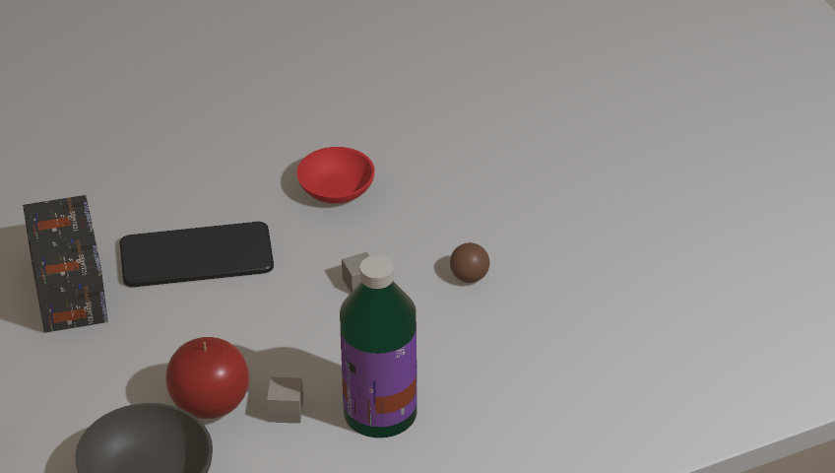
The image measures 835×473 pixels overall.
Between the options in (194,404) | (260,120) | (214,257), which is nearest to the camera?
(194,404)

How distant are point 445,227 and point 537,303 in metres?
0.14

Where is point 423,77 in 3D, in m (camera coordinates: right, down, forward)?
(0.007, -0.174, 2.687)

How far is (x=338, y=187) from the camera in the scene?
100.19 inches

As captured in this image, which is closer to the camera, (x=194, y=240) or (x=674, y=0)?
(x=194, y=240)

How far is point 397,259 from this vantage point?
8.099ft

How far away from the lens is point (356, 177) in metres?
2.55

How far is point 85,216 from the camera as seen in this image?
240.7cm

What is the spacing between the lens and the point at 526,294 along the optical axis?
243.0cm

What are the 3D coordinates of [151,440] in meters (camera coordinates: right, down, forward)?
(-0.247, 0.189, 2.274)

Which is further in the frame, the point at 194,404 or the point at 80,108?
the point at 80,108

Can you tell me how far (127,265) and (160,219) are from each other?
83 mm

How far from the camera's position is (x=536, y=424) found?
90.48 inches

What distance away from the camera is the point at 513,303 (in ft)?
7.94

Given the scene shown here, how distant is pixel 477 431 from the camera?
2.29 m

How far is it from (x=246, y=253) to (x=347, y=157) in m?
0.17

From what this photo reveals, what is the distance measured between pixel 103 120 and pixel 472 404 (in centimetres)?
57.6
